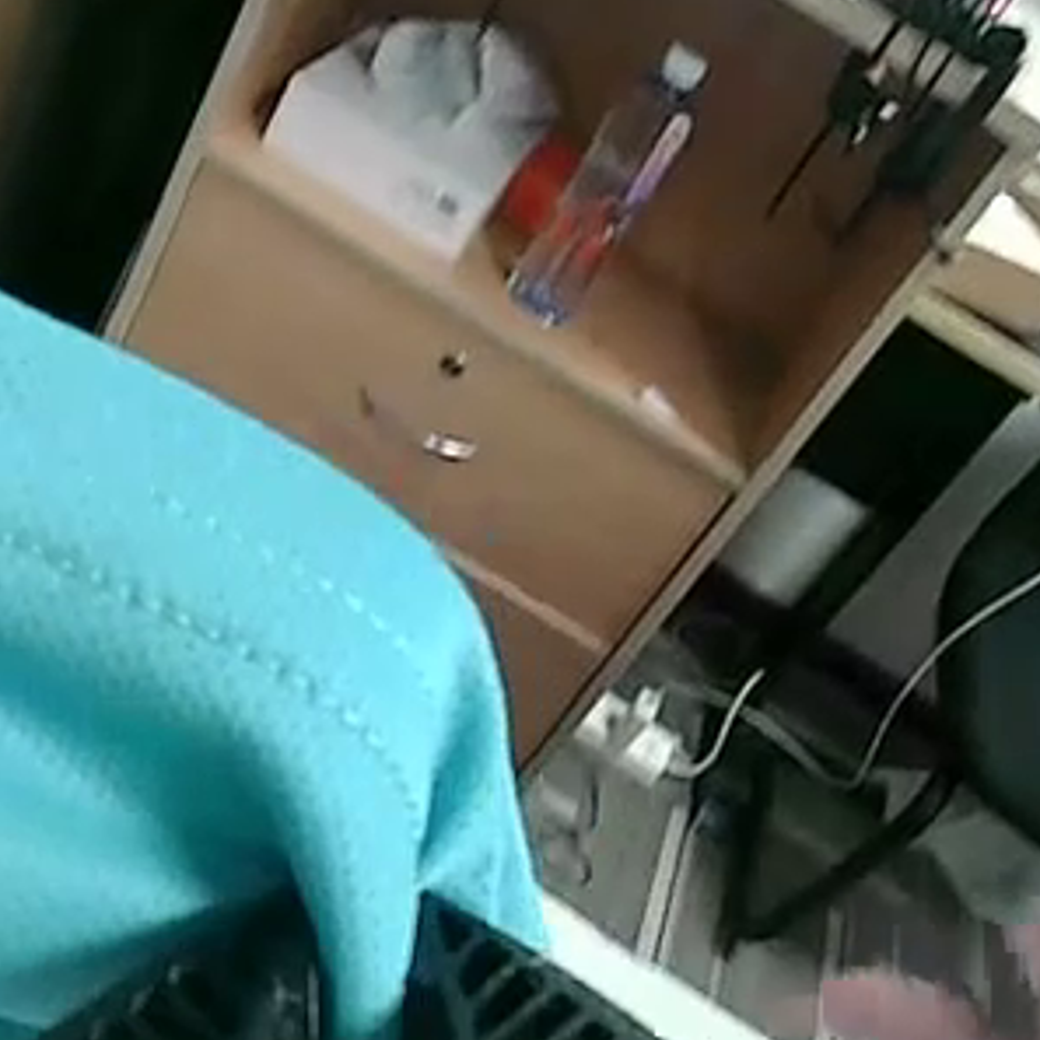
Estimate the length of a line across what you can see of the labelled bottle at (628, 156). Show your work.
True size ≈ 24.2 cm
Edge pixels: (527, 309), (697, 53)
Apparent size = √((697 − 527)² + (309 − 53)²) = 307 px
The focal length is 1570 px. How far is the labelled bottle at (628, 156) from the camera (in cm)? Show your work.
Distance from the camera = focal length × true size ÷ apparent size = 1570 × 24.2 ÷ 307 = 123.8 cm
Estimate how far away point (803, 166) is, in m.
1.37
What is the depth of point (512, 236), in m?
1.40
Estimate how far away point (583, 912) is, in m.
1.72
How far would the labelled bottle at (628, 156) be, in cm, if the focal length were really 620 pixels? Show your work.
Distance from the camera = focal length × true size ÷ apparent size = 620 × 24.2 ÷ 307 = 48.9 cm
